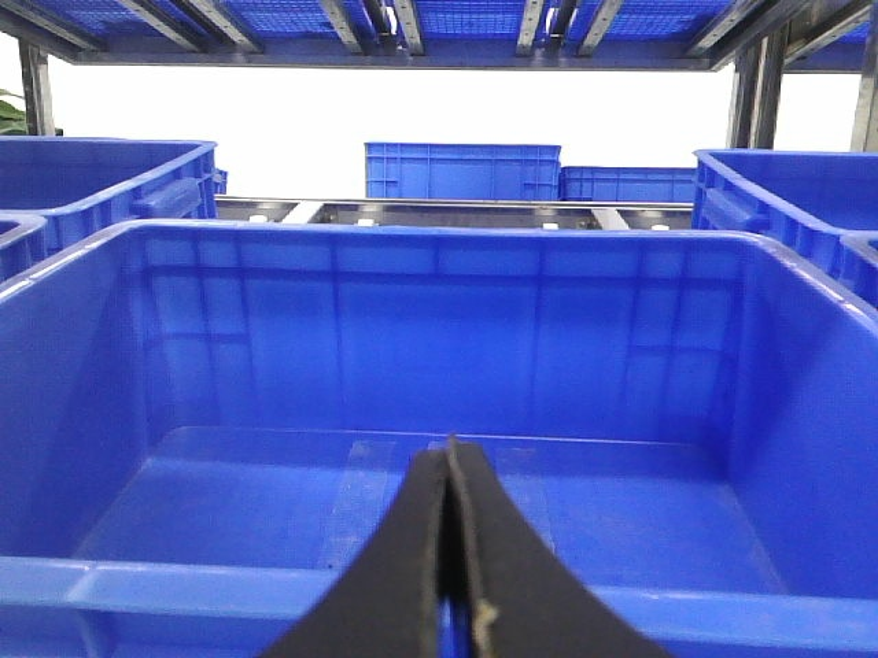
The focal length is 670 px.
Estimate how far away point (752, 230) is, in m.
0.571
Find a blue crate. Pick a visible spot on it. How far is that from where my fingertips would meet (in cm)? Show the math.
Where the fingertips would meet: at (452, 498), depth ≈ 11.7 cm
Blue crate: at (489, 172), depth ≈ 150.3 cm
Ahead = object depth − fingertip depth = 150.3 − 11.7 = 138.6 cm
Right of the fingertips ≈ 11.8 cm
Down from the fingertips ≈ -34.7 cm
Distance = √(ahead² + right² + down²) = √(138.6² + 11.8² + (-34.7)²) = 143.4 cm
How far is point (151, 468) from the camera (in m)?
0.467
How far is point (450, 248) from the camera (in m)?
0.449
